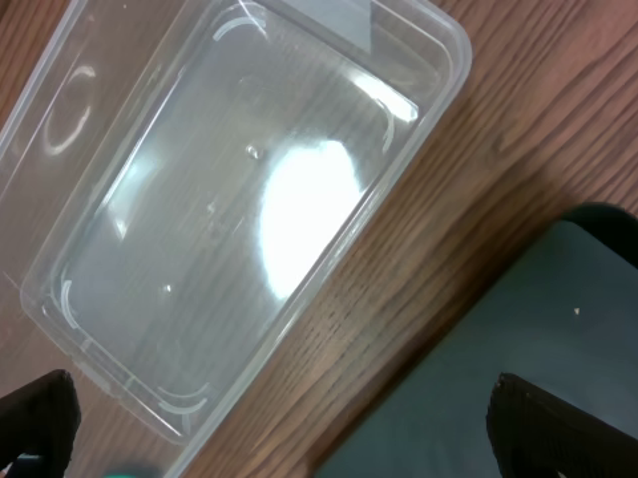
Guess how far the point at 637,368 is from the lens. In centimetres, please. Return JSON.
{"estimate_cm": 27.7}

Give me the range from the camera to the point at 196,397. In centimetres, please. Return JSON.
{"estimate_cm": 31.8}

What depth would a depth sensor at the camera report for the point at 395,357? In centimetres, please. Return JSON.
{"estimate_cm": 29.9}

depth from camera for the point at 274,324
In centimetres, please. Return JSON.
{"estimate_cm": 30.6}

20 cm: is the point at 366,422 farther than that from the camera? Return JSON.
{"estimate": true}

